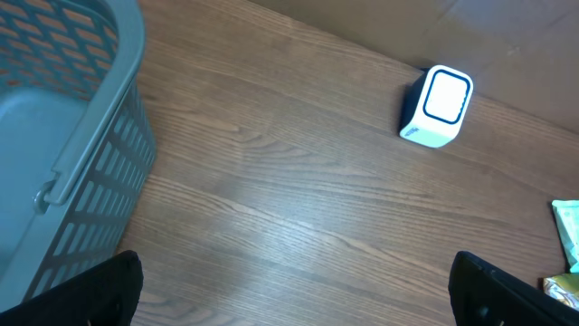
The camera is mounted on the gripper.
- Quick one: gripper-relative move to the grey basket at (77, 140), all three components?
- left by 0.142 m, then up by 0.001 m, then forward by 0.110 m
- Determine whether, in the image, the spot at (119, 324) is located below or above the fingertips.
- below
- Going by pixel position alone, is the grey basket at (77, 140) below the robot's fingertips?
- no
